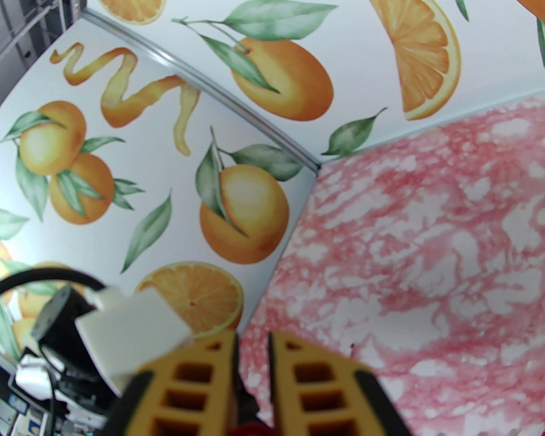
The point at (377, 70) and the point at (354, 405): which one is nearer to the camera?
point at (354, 405)
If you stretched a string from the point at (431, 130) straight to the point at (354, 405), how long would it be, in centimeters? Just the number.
58.5
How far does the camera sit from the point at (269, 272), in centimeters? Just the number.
81.3
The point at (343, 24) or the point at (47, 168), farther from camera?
point at (47, 168)
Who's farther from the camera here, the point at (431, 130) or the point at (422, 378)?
point at (431, 130)
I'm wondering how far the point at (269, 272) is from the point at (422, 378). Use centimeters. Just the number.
58.8
